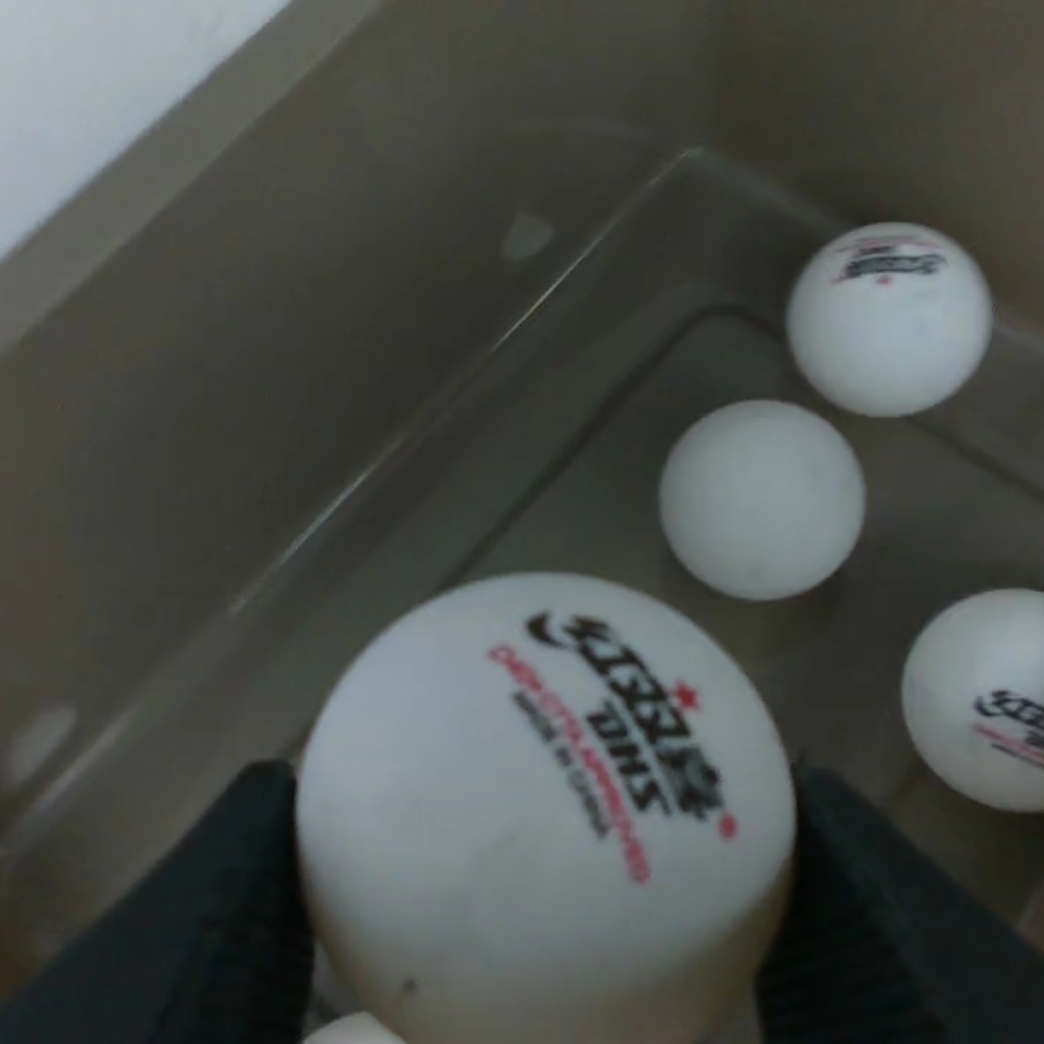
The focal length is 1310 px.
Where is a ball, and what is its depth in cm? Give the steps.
Pixel: (1017, 669)
Edge pixels: (1020, 590), (1020, 811)
Apparent span = 811 − 590 = 221 px
True span ≈ 4.2 cm
Distance = focal length × true span / apparent span = 1310 × 4.2 / 221 = 24.9 cm
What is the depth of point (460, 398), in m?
0.314
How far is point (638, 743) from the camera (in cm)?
9.5
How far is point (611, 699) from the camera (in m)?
0.097
